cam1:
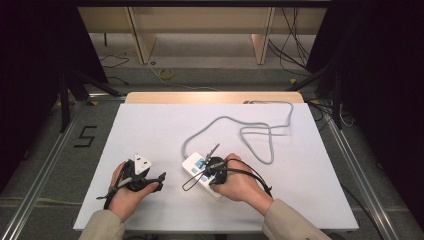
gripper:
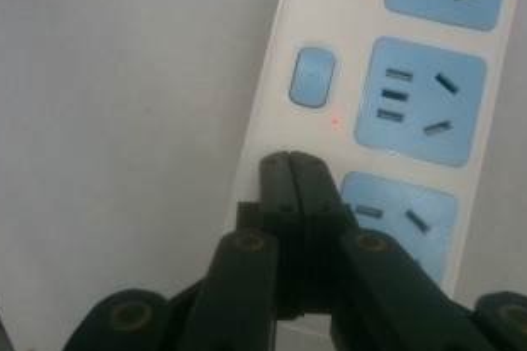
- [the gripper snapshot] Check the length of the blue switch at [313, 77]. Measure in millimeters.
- The maximum extent of the blue switch at [313, 77] is roughly 18 millimetres.
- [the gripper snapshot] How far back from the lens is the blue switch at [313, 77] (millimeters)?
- The depth of the blue switch at [313, 77] is 111 millimetres.
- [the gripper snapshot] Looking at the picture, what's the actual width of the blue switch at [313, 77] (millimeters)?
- Edge to edge, the blue switch at [313, 77] spans 11 millimetres.
